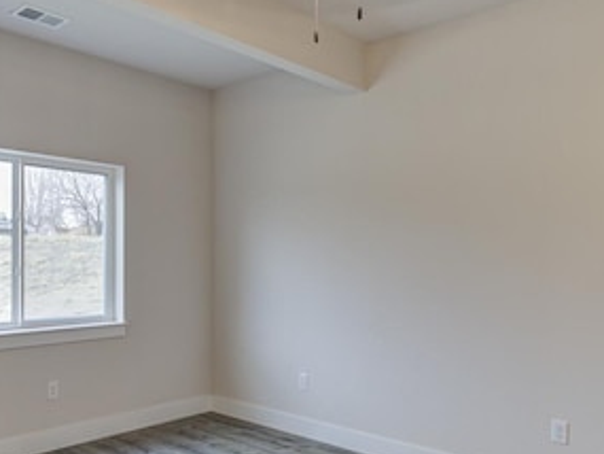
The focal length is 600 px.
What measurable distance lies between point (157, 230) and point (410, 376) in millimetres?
2205

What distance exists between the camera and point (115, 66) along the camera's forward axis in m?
4.37

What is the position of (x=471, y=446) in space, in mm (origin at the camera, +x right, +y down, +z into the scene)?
(985, 1314, 3615)

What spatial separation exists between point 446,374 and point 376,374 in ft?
1.61

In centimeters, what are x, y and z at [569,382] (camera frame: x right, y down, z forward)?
(140, 84, 333)

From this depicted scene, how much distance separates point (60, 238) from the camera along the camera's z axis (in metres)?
4.14

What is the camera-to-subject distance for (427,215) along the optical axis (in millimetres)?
3876

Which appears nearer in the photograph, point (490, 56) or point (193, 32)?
point (193, 32)

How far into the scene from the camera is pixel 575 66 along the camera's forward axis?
11.1 ft

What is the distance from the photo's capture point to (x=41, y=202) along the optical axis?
4.02m

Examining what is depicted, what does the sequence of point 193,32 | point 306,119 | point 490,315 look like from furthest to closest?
1. point 306,119
2. point 490,315
3. point 193,32

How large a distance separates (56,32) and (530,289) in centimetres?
324

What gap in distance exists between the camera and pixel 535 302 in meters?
3.46

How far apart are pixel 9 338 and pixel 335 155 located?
251 cm

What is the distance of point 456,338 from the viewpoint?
3.71 m

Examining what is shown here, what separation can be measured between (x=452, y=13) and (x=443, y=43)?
18cm

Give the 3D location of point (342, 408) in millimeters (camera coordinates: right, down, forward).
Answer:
(262, 1278, 4170)

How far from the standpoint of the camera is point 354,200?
4207mm

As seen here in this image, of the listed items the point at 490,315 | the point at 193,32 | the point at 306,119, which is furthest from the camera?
the point at 306,119

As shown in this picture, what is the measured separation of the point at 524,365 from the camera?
347cm

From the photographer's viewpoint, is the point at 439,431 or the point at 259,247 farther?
the point at 259,247

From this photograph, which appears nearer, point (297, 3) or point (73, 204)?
point (297, 3)

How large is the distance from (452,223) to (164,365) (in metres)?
2.45
